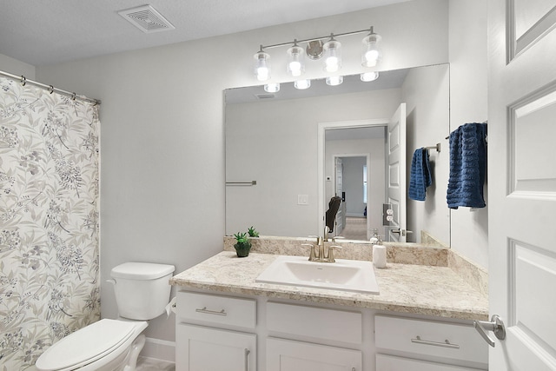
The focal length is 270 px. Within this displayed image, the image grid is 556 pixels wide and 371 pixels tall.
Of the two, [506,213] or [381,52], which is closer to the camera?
[506,213]

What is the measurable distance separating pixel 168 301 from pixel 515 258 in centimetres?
209

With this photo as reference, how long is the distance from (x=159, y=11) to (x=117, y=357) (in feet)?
6.80

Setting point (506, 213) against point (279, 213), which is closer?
point (506, 213)

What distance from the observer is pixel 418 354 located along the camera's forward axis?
3.54ft

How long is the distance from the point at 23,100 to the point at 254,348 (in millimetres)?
2082

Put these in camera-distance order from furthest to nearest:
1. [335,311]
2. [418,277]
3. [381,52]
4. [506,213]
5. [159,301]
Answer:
1. [159,301]
2. [381,52]
3. [418,277]
4. [335,311]
5. [506,213]

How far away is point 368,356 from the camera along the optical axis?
45.0 inches

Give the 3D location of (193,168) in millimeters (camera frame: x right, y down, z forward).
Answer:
(-632, -130, 2049)

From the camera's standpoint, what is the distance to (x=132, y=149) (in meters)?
2.21

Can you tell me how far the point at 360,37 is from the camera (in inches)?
67.6

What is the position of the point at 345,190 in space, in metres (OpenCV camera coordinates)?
(0.43, 0.03, 1.75)

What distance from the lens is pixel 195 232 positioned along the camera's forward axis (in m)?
2.05

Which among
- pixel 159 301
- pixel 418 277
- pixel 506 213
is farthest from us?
pixel 159 301

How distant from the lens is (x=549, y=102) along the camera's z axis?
573 mm

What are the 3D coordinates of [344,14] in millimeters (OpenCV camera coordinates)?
(419, -1079, 1730)

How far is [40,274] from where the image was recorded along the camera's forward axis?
6.16ft

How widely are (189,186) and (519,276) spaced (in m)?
1.88

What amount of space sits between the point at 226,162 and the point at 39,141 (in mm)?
1262

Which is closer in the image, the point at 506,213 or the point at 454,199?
the point at 506,213

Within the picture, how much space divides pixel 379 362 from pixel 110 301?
2.16 m

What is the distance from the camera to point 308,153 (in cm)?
182

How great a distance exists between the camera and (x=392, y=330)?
1.11 meters
